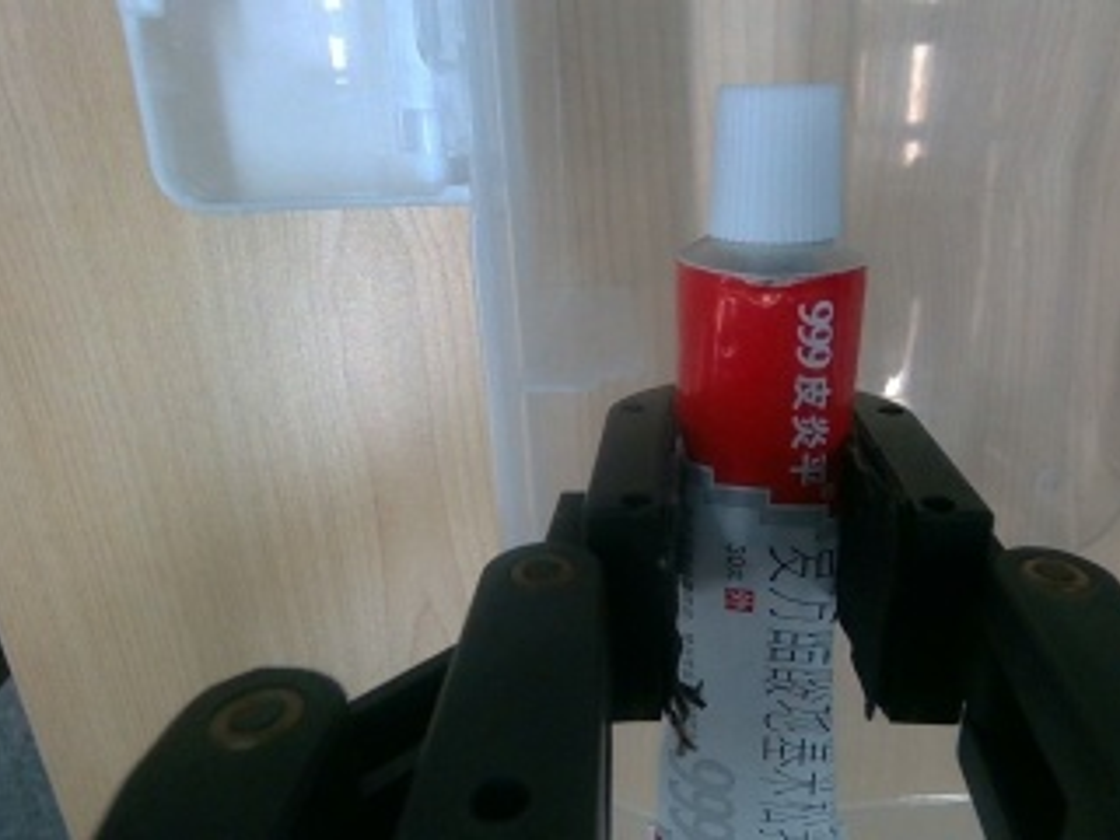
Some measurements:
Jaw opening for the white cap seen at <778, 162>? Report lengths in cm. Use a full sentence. The real width of the white cap seen at <778, 162> is roughly 1.4cm.
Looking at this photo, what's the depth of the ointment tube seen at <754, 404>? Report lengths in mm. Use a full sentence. In this image, the depth of the ointment tube seen at <754, 404> is roughly 86mm.
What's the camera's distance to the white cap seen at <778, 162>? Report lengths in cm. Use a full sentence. The camera sees the white cap seen at <778, 162> at a depth of 8.3cm.
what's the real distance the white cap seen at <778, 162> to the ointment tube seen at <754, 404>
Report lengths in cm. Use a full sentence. distance from the white cap seen at <778, 162> to the ointment tube seen at <754, 404> is roughly 2.7cm
